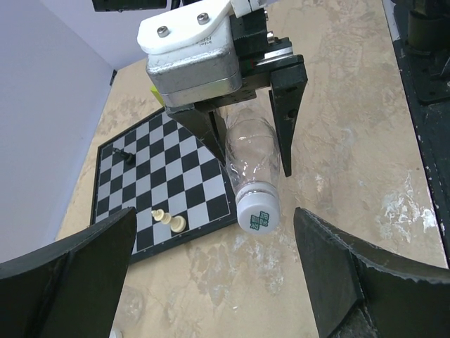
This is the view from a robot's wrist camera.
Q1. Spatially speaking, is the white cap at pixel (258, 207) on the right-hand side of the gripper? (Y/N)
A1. Y

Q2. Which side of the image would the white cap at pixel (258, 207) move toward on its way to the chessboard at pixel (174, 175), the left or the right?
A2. left

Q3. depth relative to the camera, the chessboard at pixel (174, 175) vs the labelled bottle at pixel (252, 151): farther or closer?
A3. farther

